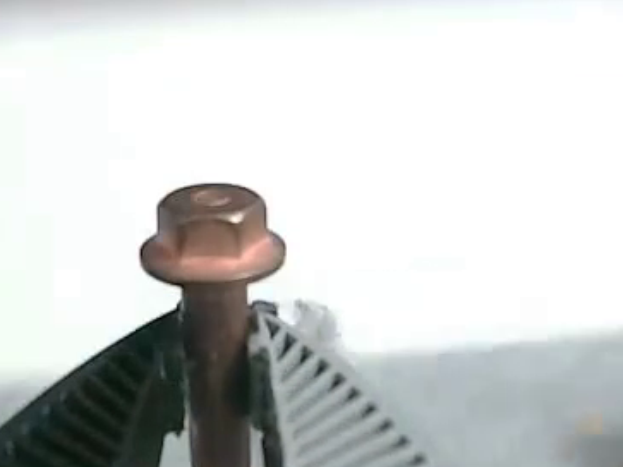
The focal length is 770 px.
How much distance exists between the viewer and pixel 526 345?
0.511 meters

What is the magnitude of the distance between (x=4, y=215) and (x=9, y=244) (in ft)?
0.062

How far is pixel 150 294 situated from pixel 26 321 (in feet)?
0.262

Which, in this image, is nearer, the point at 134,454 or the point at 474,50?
the point at 134,454

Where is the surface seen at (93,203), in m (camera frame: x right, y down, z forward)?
(-0.131, -0.018, 0.456)

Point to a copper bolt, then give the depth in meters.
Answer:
[211, 236], 0.109 meters

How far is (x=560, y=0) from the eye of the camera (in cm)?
47.4

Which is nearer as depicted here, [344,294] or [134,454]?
[134,454]

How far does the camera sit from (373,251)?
19.71 inches

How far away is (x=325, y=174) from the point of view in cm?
47.7

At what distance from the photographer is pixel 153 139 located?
1.476 ft

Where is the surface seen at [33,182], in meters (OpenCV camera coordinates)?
(-0.165, -0.030, 0.445)

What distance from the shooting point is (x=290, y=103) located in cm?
45.9

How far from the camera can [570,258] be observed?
0.530 m

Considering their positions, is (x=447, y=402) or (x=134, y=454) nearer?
(x=134, y=454)

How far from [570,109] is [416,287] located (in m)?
0.145

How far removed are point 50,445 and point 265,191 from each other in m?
0.383

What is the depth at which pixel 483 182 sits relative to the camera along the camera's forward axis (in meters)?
0.500
